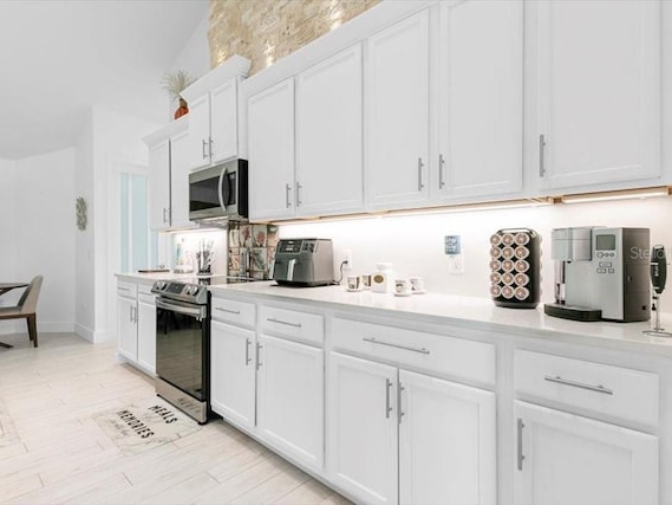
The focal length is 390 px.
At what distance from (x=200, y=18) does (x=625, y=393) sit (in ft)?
16.9

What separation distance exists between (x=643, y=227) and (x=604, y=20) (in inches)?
30.4

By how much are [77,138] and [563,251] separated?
646 centimetres

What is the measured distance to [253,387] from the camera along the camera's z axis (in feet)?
7.53

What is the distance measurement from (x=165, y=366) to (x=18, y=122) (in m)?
4.25

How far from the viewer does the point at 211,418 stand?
8.95ft

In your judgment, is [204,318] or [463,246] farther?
[204,318]

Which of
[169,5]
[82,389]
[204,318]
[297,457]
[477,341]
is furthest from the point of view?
[169,5]

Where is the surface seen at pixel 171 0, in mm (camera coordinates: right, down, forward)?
(-1797, -2748, 4209)

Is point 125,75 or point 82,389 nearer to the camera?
point 82,389

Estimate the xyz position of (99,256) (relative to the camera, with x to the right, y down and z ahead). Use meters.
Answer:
(-3.14, 0.05, 5.08)

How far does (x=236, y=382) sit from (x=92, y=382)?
2.07 metres

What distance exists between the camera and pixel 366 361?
5.66ft

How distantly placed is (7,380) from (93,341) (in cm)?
145

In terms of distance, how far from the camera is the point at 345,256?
269 cm

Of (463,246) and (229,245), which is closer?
(463,246)

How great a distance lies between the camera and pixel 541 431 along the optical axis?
1257mm

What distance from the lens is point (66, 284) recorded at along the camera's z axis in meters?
5.78

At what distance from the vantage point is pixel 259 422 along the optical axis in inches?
89.2

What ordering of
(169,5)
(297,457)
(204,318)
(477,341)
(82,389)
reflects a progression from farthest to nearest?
(169,5) → (82,389) → (204,318) → (297,457) → (477,341)

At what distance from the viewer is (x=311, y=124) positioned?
2467 mm

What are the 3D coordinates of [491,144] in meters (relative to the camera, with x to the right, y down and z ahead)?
(0.67, -0.46, 1.69)

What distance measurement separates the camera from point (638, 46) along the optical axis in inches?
52.6
